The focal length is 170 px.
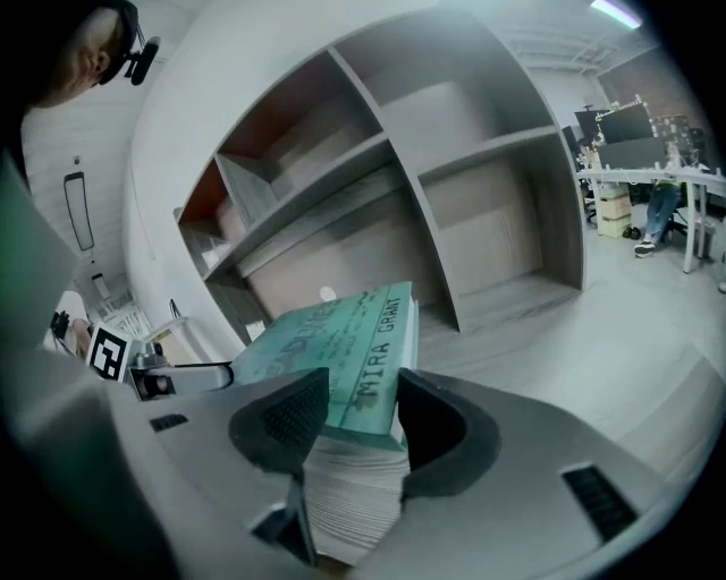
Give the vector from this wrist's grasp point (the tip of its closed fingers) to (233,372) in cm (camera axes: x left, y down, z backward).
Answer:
(15.3, 5.2, -6.2)

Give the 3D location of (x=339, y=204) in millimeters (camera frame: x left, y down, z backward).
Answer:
(51, -181, -350)

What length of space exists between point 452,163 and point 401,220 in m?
0.148

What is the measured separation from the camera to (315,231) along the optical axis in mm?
398

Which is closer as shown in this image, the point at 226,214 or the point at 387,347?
the point at 387,347

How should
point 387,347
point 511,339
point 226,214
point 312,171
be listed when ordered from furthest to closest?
point 226,214 → point 312,171 → point 511,339 → point 387,347

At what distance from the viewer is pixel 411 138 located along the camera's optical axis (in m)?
0.268

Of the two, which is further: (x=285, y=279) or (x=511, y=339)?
(x=285, y=279)

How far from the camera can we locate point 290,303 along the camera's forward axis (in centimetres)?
52.2

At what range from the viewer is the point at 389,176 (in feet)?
0.994

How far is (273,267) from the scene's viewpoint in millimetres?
484

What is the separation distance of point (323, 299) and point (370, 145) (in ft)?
1.273

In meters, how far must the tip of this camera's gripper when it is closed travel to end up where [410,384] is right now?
0.041

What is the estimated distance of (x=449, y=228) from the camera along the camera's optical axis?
32.5 centimetres

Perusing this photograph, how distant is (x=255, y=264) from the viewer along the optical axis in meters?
0.487

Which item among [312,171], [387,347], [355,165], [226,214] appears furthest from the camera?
[226,214]

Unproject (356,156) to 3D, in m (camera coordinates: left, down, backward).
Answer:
(0.009, -0.186, -0.210)

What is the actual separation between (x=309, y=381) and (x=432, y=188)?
0.374 meters

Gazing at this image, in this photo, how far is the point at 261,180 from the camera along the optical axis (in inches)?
13.86

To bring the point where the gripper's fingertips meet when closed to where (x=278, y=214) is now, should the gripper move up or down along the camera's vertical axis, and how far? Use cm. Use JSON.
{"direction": "up", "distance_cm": 18.9}

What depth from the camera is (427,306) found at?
1.305 feet

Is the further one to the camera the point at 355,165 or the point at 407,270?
the point at 407,270

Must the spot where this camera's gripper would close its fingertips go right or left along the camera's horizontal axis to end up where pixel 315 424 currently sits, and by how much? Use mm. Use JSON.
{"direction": "left", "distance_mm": 19}

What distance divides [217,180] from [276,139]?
0.191 m

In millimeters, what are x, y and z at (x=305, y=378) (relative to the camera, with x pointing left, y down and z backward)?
(30, 47, -80)

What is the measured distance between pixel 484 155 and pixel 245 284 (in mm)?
754

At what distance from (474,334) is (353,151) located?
33.8 centimetres
